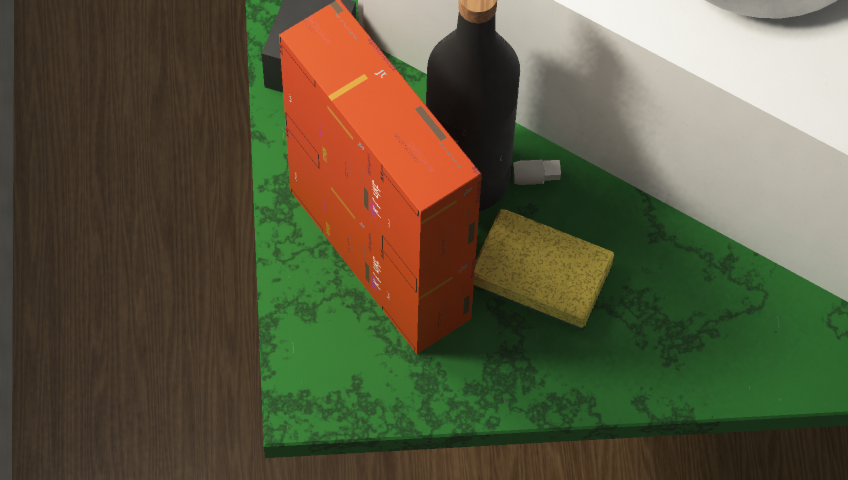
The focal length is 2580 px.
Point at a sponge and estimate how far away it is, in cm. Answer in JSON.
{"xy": [542, 269], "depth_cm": 220.0}
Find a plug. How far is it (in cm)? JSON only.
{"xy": [536, 171], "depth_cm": 225.2}
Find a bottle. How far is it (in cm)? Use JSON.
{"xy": [477, 94], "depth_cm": 207.7}
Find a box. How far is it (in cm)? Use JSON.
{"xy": [380, 175], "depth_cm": 199.0}
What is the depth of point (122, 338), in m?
3.01
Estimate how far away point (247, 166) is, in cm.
311.0
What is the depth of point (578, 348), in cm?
219.9
